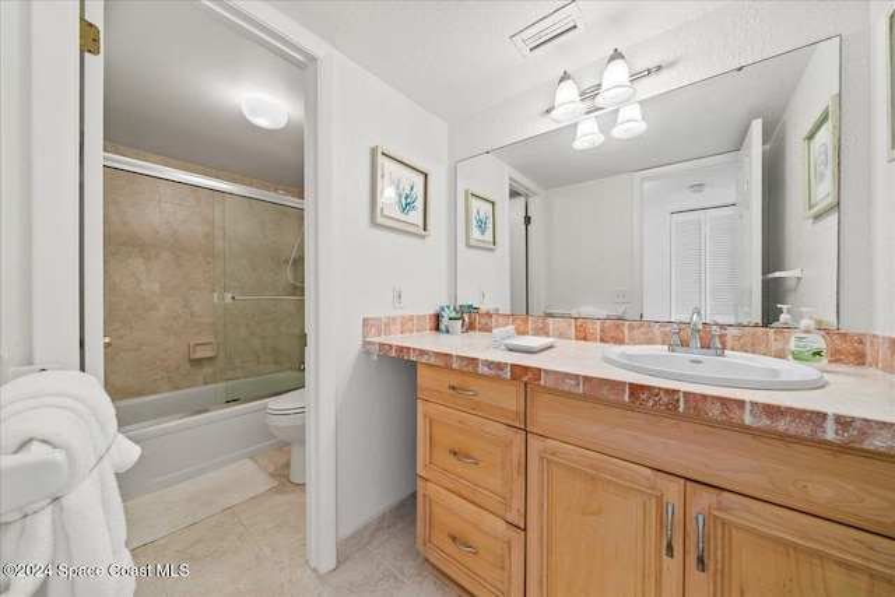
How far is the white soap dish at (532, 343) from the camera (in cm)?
118.5
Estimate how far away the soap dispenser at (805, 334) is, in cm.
92.3
